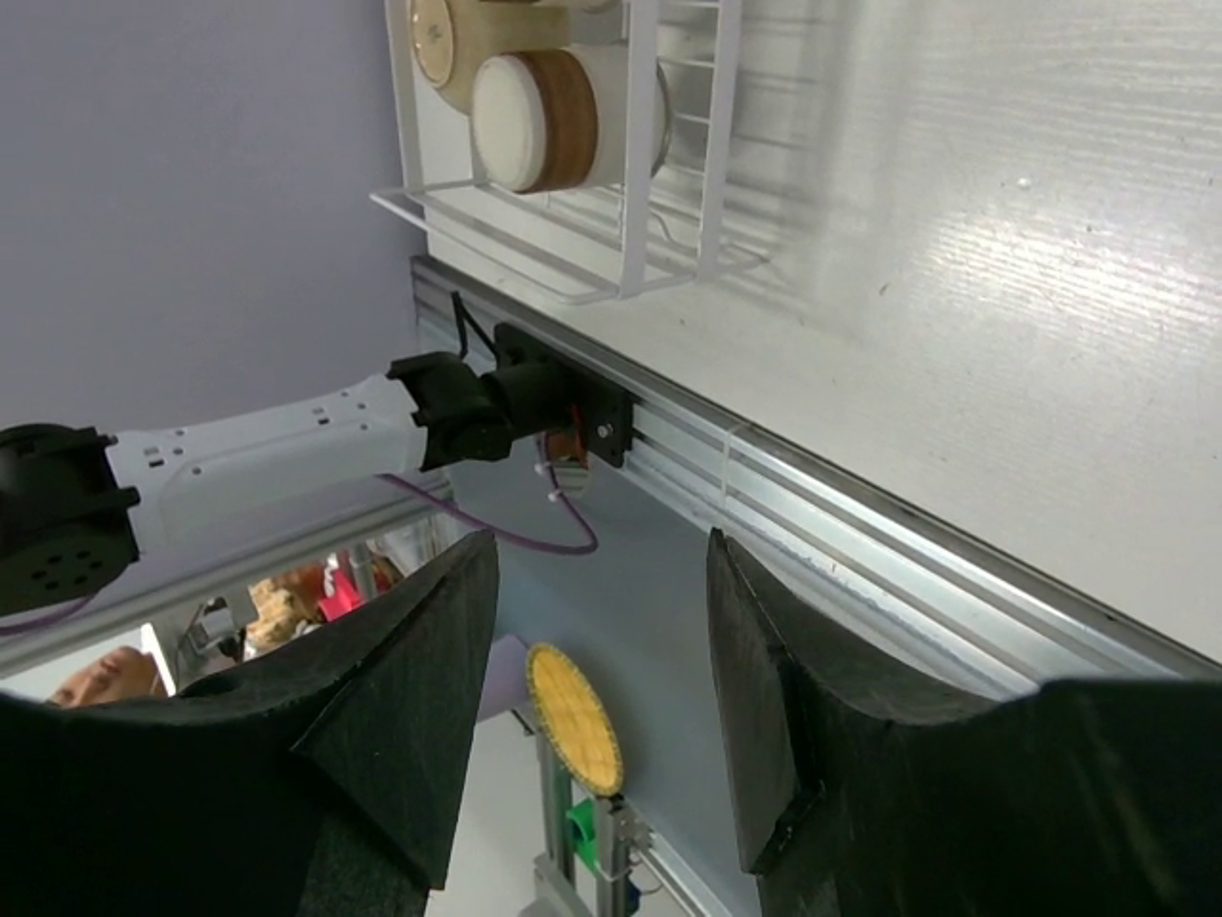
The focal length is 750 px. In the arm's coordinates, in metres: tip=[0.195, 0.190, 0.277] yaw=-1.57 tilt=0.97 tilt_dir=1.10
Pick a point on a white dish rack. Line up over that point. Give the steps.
White dish rack: pixel (634, 237)
Where the gripper would land: (1160, 307)
Error right in the picture ≈ -0.196 m
Error up in the picture ≈ 0.007 m
Picture right, in the arm's axes = (cos(yaw), sin(yaw)) = (cos(-1.57), sin(-1.57)) = (0.001, -1.000)
Picture up, in the arm's axes = (-sin(yaw), cos(yaw)) = (1.000, 0.001)
Move = error right × picture right + error up × picture up = -0.196 × (0.001, -1.000) + 0.007 × (1.000, 0.001) = (0.007, 0.196) m
Target = tip + move = (0.195, 0.190) + (0.007, 0.196) = (0.202, 0.386) m
Distance to move = √(0.007² + 0.196²) = 0.196 m
Lined up already (within 0.02 m)? 0.196 ≥ 0.02, so no
